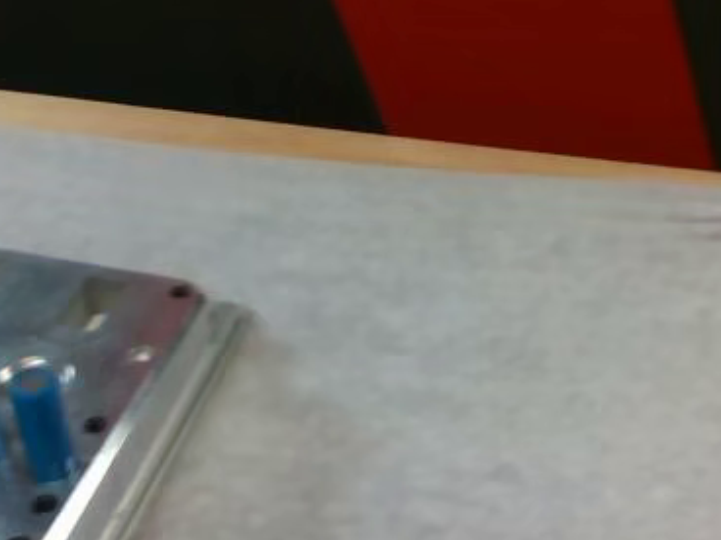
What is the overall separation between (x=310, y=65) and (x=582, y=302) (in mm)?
558

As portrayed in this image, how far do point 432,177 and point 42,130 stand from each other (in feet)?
0.853

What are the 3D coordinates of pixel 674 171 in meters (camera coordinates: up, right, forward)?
(0.065, 0.205, 0.777)

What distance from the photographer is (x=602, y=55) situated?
3.530 ft

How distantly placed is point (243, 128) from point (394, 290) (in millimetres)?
202

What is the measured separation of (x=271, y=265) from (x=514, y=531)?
0.236 meters

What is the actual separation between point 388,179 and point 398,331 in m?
0.153

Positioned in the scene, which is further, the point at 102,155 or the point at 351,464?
the point at 102,155

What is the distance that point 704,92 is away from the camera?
1076 millimetres

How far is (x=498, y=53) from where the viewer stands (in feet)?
3.603

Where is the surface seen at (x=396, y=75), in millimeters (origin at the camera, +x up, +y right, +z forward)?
(183, 34, 1136)

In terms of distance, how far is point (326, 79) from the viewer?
1.156 metres

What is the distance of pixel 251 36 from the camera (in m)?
1.146

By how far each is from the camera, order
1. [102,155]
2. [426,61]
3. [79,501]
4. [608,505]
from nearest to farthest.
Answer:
[79,501], [608,505], [102,155], [426,61]

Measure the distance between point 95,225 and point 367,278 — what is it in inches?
6.64

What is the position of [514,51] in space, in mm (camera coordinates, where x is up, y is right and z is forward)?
(198, 140, 1094)

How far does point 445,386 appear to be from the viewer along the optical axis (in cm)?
60.9

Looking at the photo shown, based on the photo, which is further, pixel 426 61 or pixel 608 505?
pixel 426 61

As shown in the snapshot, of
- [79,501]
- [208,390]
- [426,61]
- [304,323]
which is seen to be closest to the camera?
[79,501]

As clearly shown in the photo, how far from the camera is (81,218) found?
2.392 ft

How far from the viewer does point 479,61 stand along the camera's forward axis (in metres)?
1.107

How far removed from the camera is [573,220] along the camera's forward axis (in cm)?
73.0

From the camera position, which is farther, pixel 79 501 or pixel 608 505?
pixel 608 505
